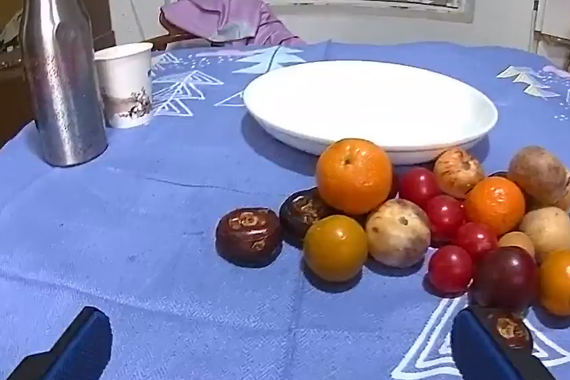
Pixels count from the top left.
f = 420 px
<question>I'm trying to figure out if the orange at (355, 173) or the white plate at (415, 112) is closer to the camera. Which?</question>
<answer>orange</answer>
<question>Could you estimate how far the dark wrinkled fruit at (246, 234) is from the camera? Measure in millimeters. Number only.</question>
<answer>251</answer>
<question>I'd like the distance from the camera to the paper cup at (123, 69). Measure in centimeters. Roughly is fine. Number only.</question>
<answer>43</answer>
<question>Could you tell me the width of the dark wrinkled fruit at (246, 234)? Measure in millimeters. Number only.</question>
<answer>42</answer>
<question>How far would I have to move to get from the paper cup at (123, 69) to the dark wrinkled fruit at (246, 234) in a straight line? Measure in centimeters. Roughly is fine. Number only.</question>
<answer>29</answer>
